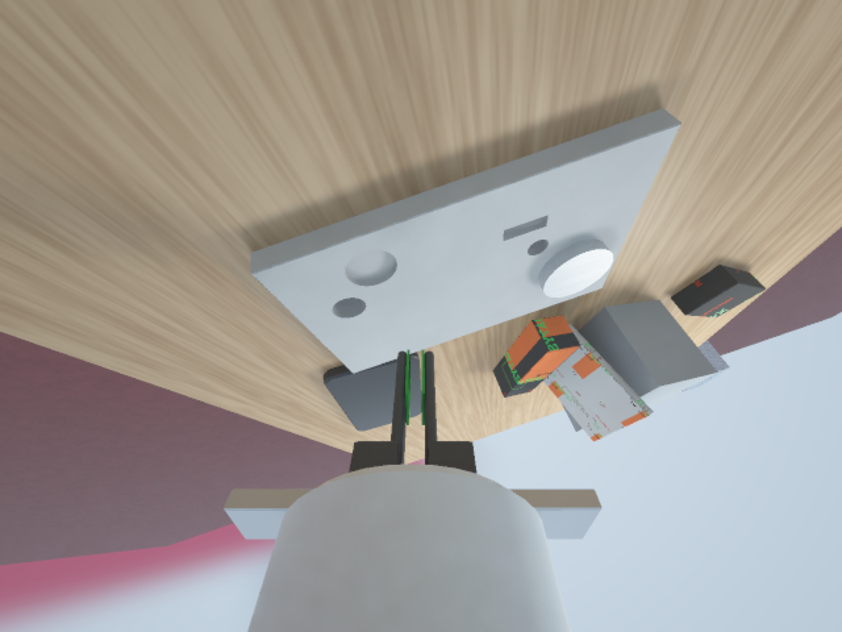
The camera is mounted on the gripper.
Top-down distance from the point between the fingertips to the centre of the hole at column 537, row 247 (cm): 7.6 centimeters
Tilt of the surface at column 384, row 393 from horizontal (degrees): 0°
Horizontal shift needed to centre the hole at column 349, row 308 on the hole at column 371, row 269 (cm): 2.9 centimeters
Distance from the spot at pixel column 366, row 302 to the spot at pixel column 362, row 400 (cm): 14.2 centimeters
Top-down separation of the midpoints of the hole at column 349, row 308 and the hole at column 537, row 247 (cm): 9.9 centimeters
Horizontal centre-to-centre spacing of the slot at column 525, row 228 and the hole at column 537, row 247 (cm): 1.9 centimeters
